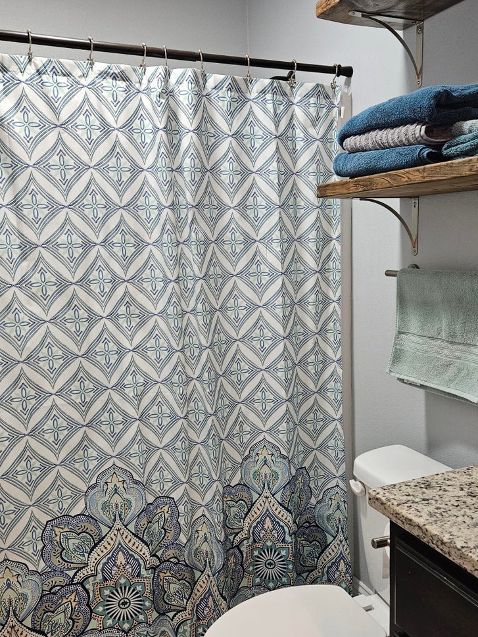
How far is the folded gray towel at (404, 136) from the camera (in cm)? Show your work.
Endpoints: (343, 141), (452, 133)
True size ≈ 26.1 cm
Size in the image = √((452 − 343)² + (141 − 133)²) = 109 px
Focal length ≈ 600 px
Depth = focal length × true size ÷ size in the image = 600 × 26.1 ÷ 109 = 143.7 cm
